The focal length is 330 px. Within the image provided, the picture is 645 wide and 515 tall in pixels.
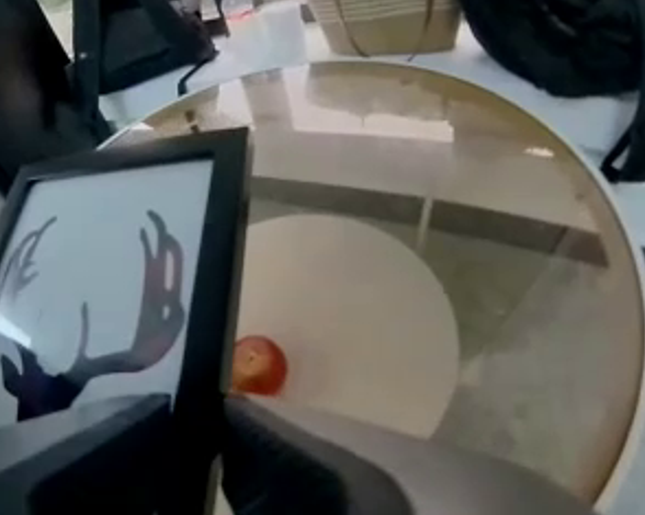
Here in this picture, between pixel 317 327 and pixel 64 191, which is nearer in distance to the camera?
pixel 64 191

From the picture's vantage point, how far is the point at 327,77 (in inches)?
17.49

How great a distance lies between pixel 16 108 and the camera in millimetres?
497

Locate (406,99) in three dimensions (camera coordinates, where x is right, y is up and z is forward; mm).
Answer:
(119, 201, 425)

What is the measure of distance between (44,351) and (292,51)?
665mm

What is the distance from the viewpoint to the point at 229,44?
699 millimetres

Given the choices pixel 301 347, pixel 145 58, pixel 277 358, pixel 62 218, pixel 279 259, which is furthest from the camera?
pixel 145 58

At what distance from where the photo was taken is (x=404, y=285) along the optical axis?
488mm

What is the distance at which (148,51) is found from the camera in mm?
594

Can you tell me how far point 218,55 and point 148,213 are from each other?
72.3cm

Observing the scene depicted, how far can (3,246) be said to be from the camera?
0.117m

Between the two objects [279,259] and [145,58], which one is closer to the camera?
[279,259]

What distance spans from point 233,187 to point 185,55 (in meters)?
0.699

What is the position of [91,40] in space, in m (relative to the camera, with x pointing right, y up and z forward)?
(-0.503, 0.516, 0.544)

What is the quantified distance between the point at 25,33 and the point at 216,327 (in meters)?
0.906

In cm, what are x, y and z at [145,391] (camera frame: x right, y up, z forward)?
(-6.2, -5.2, 10.7)

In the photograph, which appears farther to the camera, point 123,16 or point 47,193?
point 123,16

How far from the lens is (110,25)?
566mm

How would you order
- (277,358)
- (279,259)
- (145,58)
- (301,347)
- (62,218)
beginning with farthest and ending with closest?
(145,58) > (279,259) > (301,347) > (277,358) > (62,218)

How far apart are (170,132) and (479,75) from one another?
504mm

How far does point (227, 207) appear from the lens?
12.7cm

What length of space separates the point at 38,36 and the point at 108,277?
0.878 meters

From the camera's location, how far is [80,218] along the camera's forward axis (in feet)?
0.405
